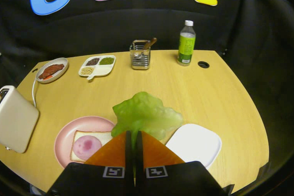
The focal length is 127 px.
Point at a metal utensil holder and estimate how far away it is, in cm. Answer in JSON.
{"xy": [140, 54], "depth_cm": 47.6}
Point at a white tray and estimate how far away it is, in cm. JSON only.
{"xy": [196, 144], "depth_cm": 25.1}
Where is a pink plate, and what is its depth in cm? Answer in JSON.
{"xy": [63, 138], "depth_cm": 26.8}
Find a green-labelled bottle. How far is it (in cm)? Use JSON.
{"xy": [186, 43], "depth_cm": 43.7}
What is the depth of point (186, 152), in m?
0.24
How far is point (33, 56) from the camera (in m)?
0.68
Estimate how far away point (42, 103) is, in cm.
41.6
